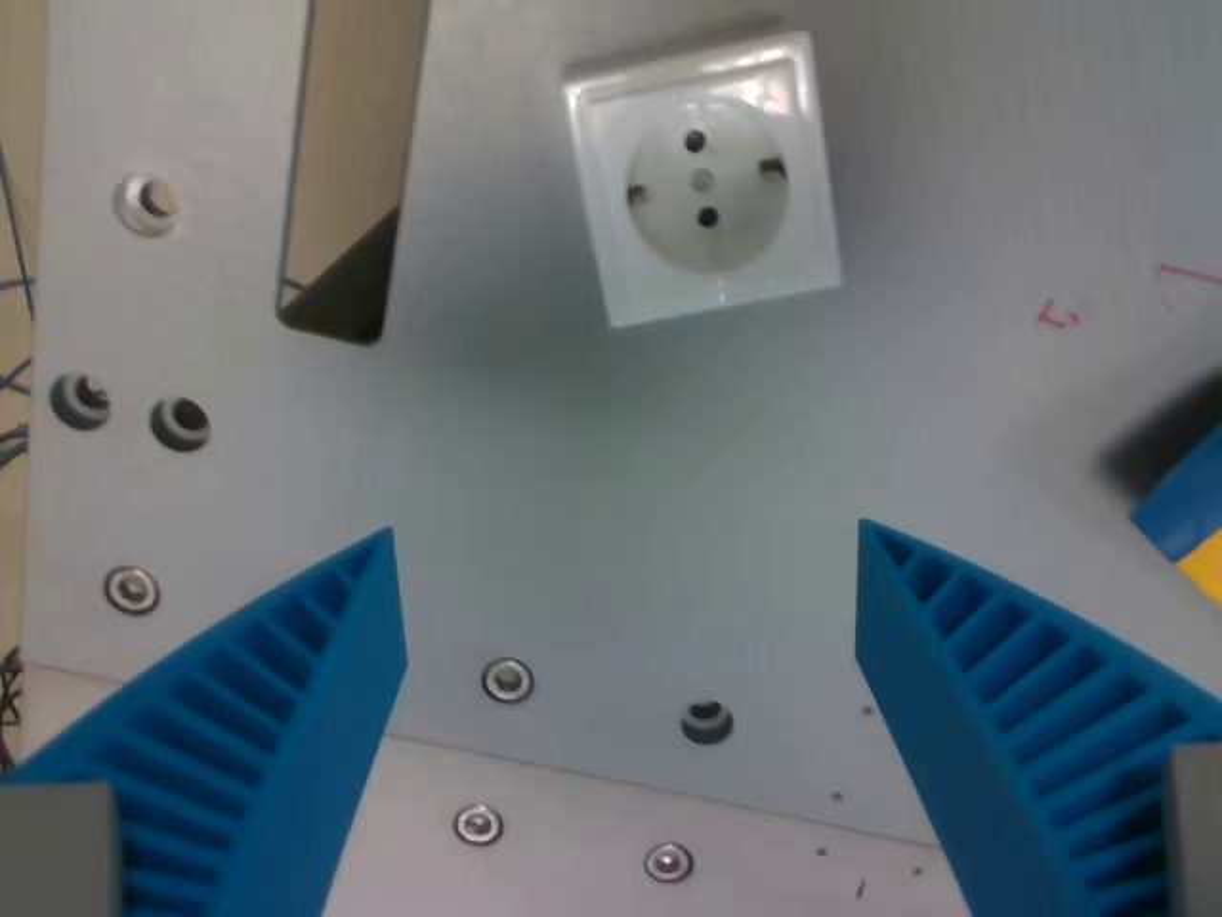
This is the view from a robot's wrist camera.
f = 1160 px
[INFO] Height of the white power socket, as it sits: 5.0 cm
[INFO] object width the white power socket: 6.0 cm
